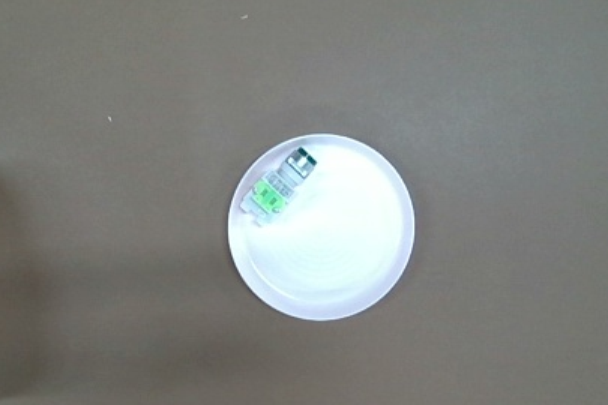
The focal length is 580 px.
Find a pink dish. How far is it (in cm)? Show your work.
Pixel: (347, 263)
Opposite edges: (237, 185), (404, 269)
Size in the image = √((404 - 237)² + (269 - 185)²) = 187 px
Real size ≈ 18.6 cm
Distance from the camera = focal length × real size / size in the image = 580 × 18.6 / 187 = 57.7 cm
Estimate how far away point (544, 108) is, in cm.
56.1
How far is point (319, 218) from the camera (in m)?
0.589
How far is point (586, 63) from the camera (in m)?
0.552
